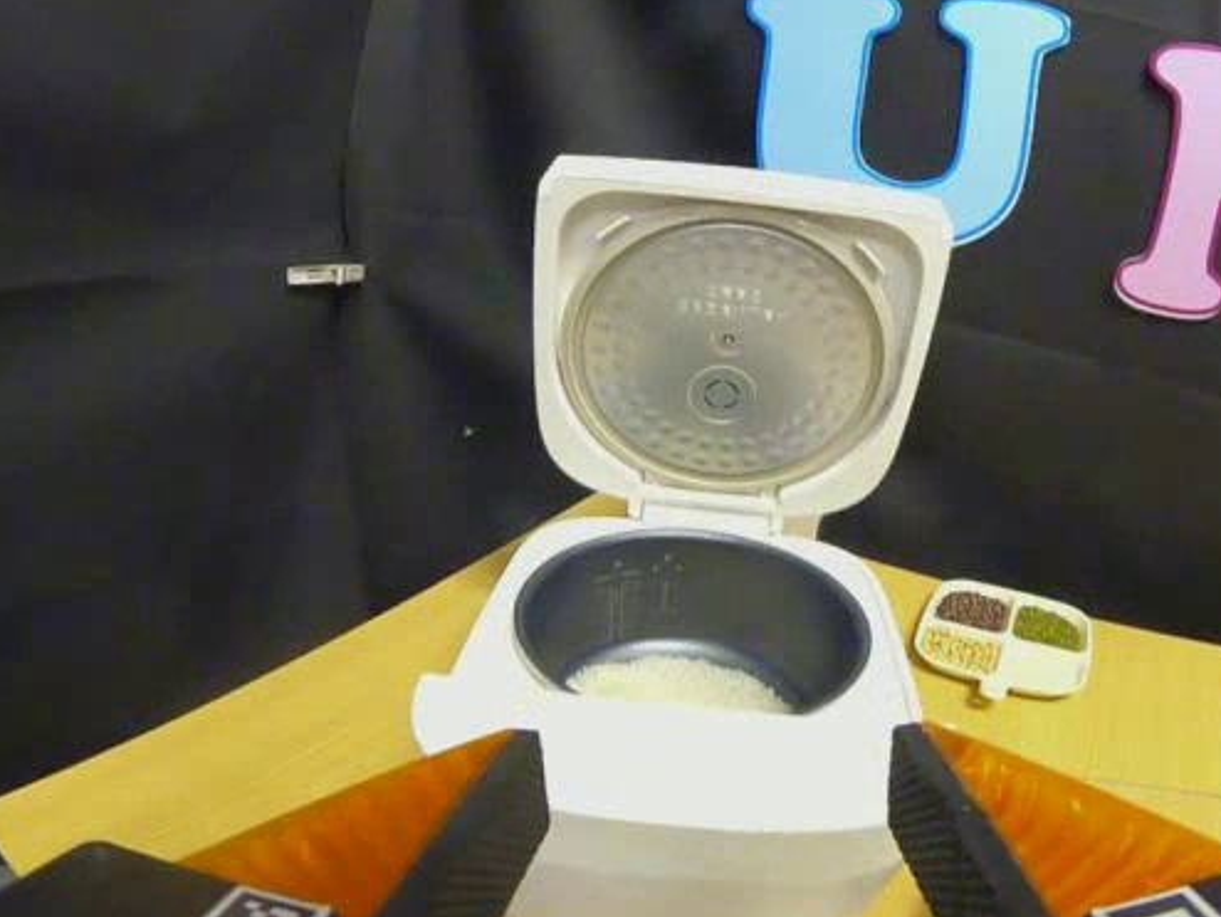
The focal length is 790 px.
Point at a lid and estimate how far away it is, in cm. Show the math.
Position in the image: (732, 283)
Edge pixels: (534, 325), (920, 364)
Apparent span = sqrt((920 - 534)^2 + (364 - 325)^2) = 388 px
Physical span ≈ 23.9 cm
Depth = focal length * physical span / apparent span = 790 * 23.9 / 388 = 48.7 cm
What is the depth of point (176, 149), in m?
0.689
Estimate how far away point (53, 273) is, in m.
0.593
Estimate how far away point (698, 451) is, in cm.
51.2
